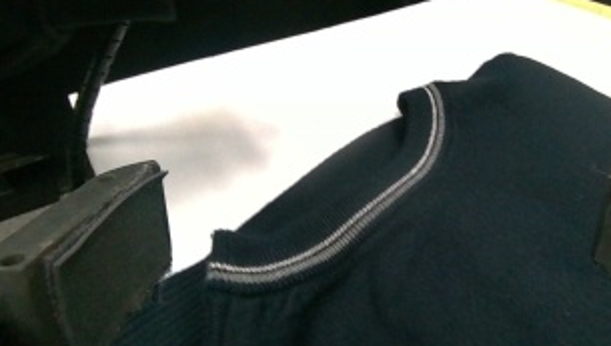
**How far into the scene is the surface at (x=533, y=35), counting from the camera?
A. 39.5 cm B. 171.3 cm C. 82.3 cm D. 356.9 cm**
A.

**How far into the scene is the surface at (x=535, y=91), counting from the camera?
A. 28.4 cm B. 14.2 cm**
A.

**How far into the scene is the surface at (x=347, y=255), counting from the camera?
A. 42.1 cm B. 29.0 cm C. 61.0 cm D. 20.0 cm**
D.

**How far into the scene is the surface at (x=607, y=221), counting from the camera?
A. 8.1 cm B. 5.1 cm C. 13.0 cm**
A.

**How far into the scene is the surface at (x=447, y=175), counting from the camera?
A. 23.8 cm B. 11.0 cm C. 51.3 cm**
A.

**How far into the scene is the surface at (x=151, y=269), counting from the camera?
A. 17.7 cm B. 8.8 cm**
B.

